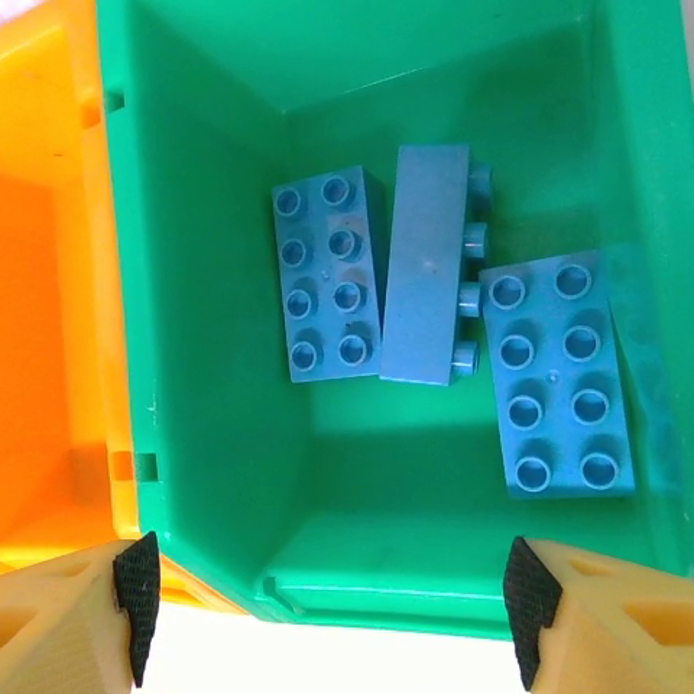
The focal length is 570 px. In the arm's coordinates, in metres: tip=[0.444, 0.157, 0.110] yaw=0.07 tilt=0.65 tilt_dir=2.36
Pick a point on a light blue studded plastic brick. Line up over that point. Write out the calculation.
Light blue studded plastic brick: pixel (547, 307)
Where the gripper would land: (463, 471)
Error right in the picture: about 0.027 m
Error up in the picture: about 0.048 m
Picture right, in the arm's axes = (cos(yaw), sin(yaw)) = (cos(0.07), sin(0.07)) = (0.998, 0.070)
Picture up, in the arm's axes = (-sin(yaw), cos(yaw)) = (-0.070, 0.998)
Move = error right * picture right + error up * picture up = 0.027 * (0.998, 0.070) + 0.048 * (-0.070, 0.998) = (0.024, 0.050) m
New position = tip + move = (0.444, 0.157) + (0.024, 0.050) = (0.468, 0.207) m
Distance to move = sqrt(0.024^2 + 0.050^2) = 0.055 m
Lined up before the move (within 0.02 m)? 0.055 >= 0.02, so no
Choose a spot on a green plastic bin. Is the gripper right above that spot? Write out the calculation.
Green plastic bin: pixel (337, 502)
Where the gripper would land: (463, 471)
Error right in the picture: about -0.042 m
Error up in the picture: about -0.014 m
Picture right, in the arm's axes = (cos(yaw), sin(yaw)) = (cos(0.07), sin(0.07)) = (0.998, 0.070)
Picture up, in the arm's axes = (-sin(yaw), cos(yaw)) = (-0.070, 0.998)
Move = error right * picture right + error up * picture up = -0.042 * (0.998, 0.070) + (-0.014) * (-0.070, 0.998) = (-0.041, -0.017) m
New position = tip + move = (0.444, 0.157) + (-0.041, -0.017) = (0.403, 0.140) m
Distance to move = sqrt((-0.041)^2 + (-0.017)^2) = 0.044 m
Lined up (within 0.02 m)? 0.044 >= 0.02, so no
